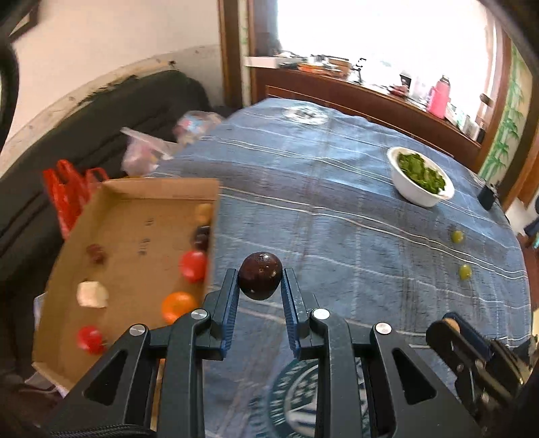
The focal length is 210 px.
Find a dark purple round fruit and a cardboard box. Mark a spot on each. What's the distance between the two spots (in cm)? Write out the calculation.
Dark purple round fruit: pixel (259, 275), depth ≈ 11.0 cm
Cardboard box: pixel (135, 216), depth ≈ 27.1 cm
Gap in the image plane ≈ 18.9 cm
Depth gap = 27.1 − 11.0 = 16.1 cm
Total distance = √(gap in the image plane² + depth gap²) = √(18.9² + 16.1²) = 24.8 cm
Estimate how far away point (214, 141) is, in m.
0.421
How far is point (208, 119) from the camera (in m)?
0.858
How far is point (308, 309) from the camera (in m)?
0.083
